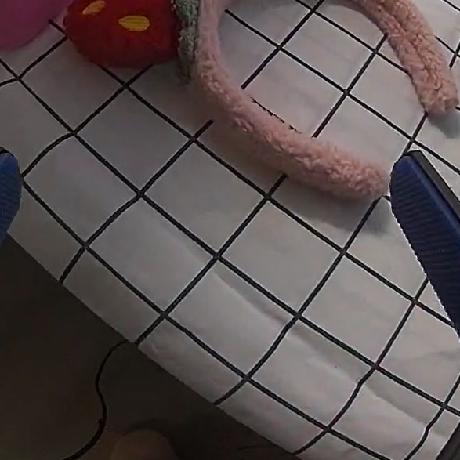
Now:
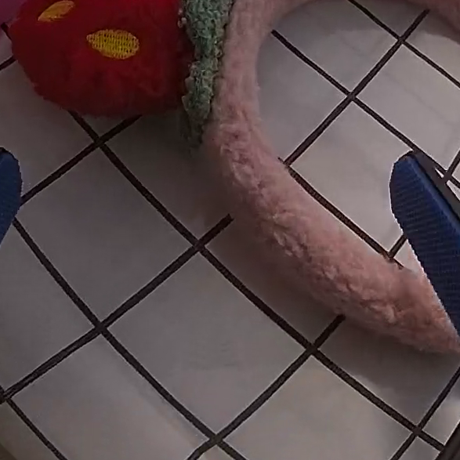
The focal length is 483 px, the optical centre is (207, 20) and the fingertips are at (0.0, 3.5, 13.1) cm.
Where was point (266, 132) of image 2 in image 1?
[228, 67]
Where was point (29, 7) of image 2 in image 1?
[74, 6]
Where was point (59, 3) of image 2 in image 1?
[95, 2]
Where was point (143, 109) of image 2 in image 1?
[154, 60]
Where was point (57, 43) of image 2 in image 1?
[100, 25]
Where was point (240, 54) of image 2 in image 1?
[207, 23]
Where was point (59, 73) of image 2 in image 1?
[104, 42]
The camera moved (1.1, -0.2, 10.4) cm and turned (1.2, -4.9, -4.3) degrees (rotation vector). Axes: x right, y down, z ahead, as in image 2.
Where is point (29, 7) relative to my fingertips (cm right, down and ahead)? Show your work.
In image 1: (74, 6)
Lens distortion: small
Without the rotation = (74, 6) rotated by (-1.2, 4.9, 4.3) degrees = (119, 8)
Parallax in x = 119 - 29 = 90 px
Pixels from centre = 119 - 207 = -88 px
Depth = (focal length * move right - pixels from centre * move ahead) / parallax = (483 * 1.1 - (-88) * 10.4) / 90 = (531.3 - (-915.2)) / 90 = 1446.5 / 90 = 16.1 cm
Right of the camera ~ -6.2 cm
Down from the camera ~ -0.4 cm
From the fingertips = (right, down, depth) - fingertips = (-6.2, -0.4, 16.1) - (0.0, 3.5, 13.1) = (-6.2, -3.9, 3.0) cm
If I closed now, would that point be between the fingertips? no
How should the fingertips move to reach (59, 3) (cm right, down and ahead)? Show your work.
In image 1: (95, 2)
Lens distortion: small
Without the rotation = (95, 2) rotated by (-1.2, 4.9, 4.3) degrees = (139, 6)
Parallax in x = 139 - 59 = 80 px
Pixels from centre = 139 - 207 = -68 px
Depth = (focal length * move right - pixels from centre * move ahead) / parallax = (483 * 1.1 - (-68) * 10.4) / 80 = (531.3 - (-707.2)) / 80 = 1238.5 / 80 = 15.5 cm
Right of the camera ~ -4.9 cm
Down from the camera ~ -0.5 cm
From the fingertips = (right, down, depth) - fingertips = (-4.9, -0.5, 15.5) - (0.0, 3.5, 13.1) = (-4.9, -4.0, 2.4) cm
If I closed now, would that point be between the fingertips? no
